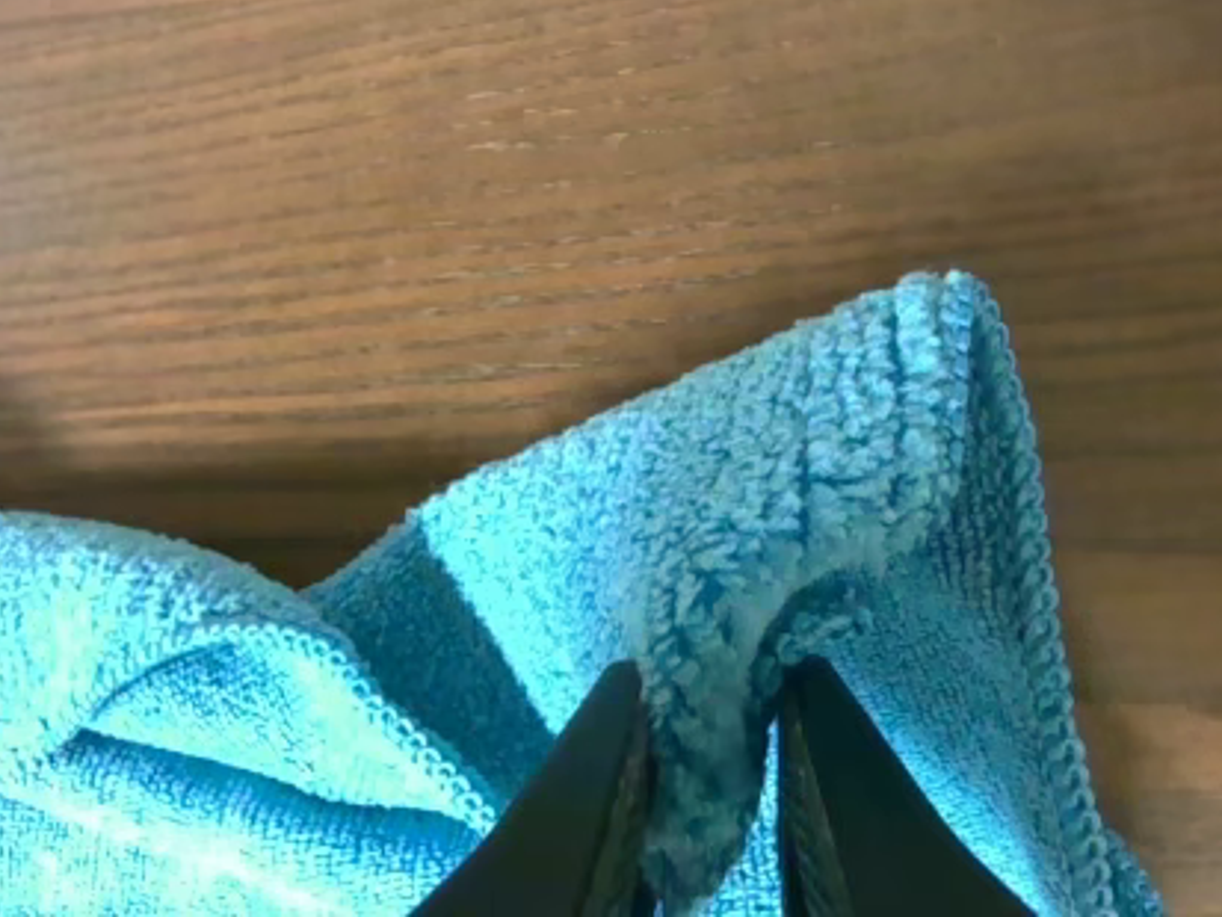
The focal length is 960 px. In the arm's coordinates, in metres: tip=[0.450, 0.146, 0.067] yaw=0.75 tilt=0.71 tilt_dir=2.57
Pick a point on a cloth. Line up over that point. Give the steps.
Cloth: pixel (99, 726)
Where the gripper would land: (702, 732)
Error right in the image ≈ -0.117 m
Error up in the image ≈ -0.007 m
Image right, in the arm's axes = (cos(yaw), sin(yaw)) = (cos(0.75), sin(0.75)) = (0.732, 0.682)
Image up, in the arm's axes = (-sin(yaw), cos(yaw)) = (-0.682, 0.732)
Move = error right * image right + error up * image up = -0.117 * (0.732, 0.682) + (-0.007) * (-0.682, 0.732) = (-0.081, -0.085) m
Goal = tip + move = (0.450, 0.146) + (-0.081, -0.085) = (0.369, 0.061) m
Distance to move = sqrt((-0.081)^2 + (-0.085)^2) = 0.117 m
Lined up to begin with (within 0.02 m)? 0.117 >= 0.02, so no
